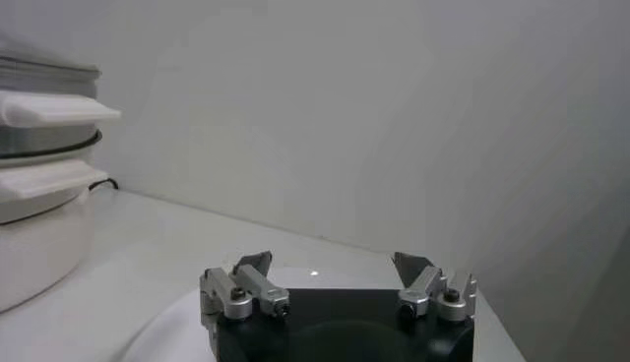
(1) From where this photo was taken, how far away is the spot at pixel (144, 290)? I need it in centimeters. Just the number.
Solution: 35.6
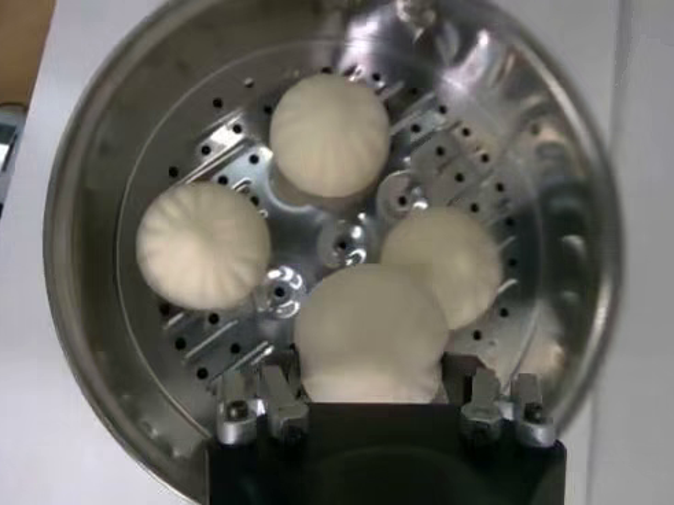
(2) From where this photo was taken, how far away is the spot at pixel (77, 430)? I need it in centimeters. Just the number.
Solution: 40.5
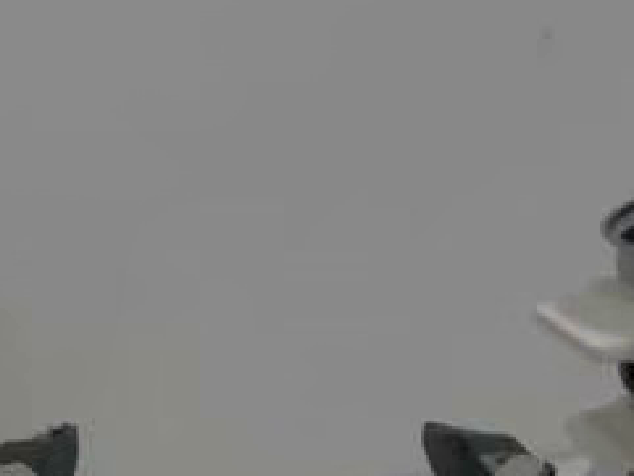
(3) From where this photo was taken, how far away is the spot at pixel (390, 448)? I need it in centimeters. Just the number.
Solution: 70.3
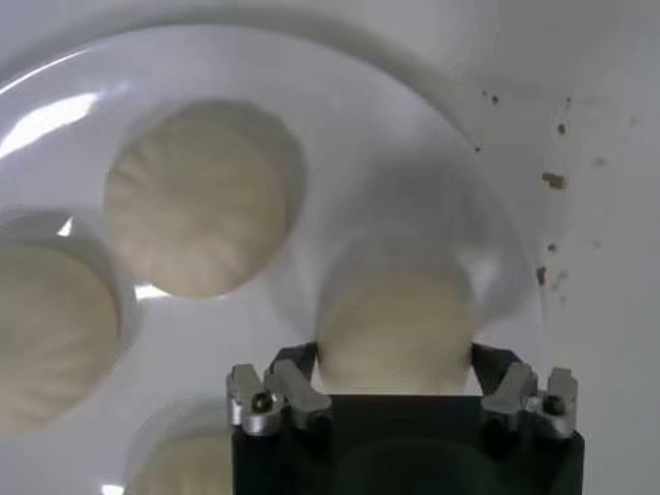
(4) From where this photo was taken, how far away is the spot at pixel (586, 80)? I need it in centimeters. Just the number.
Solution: 23.8
